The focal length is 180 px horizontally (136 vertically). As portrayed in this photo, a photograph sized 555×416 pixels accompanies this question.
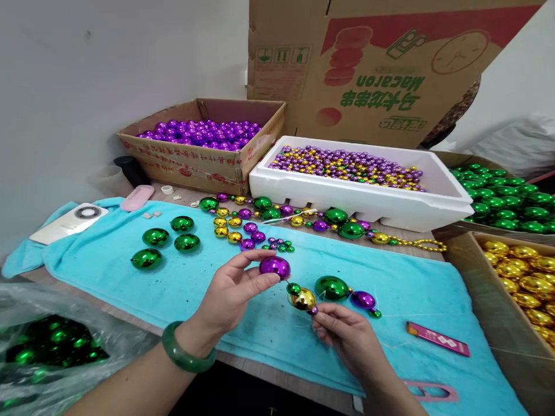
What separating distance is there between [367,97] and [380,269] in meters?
0.732

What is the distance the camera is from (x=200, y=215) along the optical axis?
49.4 cm

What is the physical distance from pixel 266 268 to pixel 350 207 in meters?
0.393

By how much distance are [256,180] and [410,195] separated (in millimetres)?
365

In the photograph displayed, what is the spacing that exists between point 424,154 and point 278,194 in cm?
48.8

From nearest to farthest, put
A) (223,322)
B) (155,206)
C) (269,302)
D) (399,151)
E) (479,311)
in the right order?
(223,322) → (269,302) → (479,311) → (155,206) → (399,151)

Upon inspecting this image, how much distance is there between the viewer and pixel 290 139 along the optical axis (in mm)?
678

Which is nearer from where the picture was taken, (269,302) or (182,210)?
(269,302)

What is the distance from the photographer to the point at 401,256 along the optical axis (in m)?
0.483

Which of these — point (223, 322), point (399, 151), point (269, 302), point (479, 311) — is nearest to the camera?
point (223, 322)

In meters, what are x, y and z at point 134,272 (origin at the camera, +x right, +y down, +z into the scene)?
(-0.314, 0.187, 0.346)

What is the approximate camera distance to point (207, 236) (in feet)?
1.451

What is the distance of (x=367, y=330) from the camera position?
0.884 feet

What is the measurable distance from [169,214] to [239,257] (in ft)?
1.230

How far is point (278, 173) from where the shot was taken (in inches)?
19.16

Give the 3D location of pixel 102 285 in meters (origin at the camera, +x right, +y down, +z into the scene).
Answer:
(-0.368, 0.217, 0.318)

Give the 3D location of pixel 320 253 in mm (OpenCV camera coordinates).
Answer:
(95, 143, 452)

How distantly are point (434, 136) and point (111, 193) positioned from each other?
1.679 meters

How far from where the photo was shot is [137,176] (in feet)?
1.810

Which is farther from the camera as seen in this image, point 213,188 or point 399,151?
point 399,151

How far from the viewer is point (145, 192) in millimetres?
526

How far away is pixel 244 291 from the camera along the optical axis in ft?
0.611
